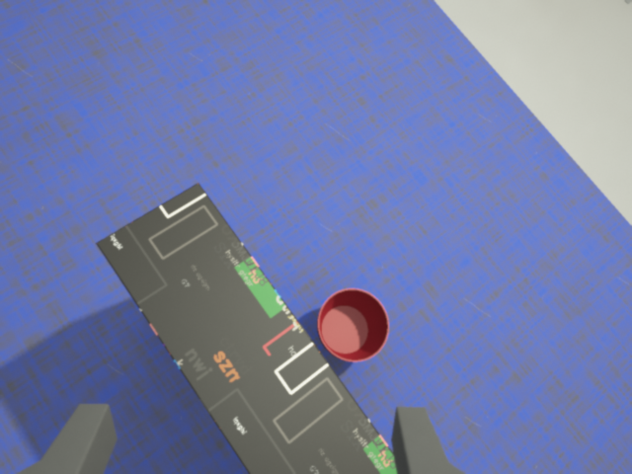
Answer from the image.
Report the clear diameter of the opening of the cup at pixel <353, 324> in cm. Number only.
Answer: 5.4
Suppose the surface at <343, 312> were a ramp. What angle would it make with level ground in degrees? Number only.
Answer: 0
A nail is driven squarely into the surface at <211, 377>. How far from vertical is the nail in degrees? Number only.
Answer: 0
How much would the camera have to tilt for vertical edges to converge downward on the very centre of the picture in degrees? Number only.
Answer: 19
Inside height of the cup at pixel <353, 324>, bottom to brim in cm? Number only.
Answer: 3.4
